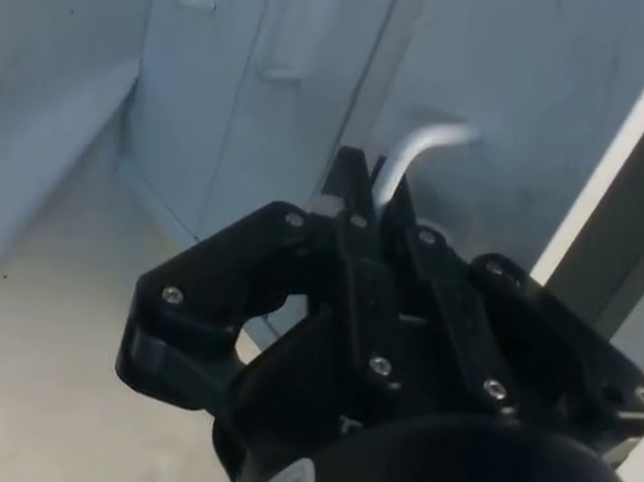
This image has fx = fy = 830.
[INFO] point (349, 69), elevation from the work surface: 165 mm
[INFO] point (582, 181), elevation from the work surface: 288 mm
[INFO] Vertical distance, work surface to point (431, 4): 197 mm
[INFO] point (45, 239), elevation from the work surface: 0 mm
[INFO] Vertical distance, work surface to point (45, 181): 19 mm
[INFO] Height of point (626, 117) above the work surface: 290 mm
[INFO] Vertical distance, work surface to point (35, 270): 0 mm
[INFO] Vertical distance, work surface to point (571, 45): 259 mm
